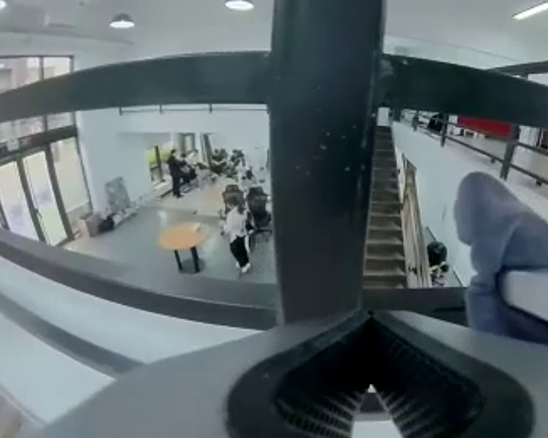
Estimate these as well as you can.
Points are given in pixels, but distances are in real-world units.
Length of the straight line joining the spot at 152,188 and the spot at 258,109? 5.26 m
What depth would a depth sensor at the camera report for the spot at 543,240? 0.11 m
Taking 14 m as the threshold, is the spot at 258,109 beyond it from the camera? no
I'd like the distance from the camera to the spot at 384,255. 3.84 m
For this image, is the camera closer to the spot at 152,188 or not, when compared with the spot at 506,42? no
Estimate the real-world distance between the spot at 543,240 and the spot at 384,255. 4.09 m
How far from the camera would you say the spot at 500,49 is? 3.46 m
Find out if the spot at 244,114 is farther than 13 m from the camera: no
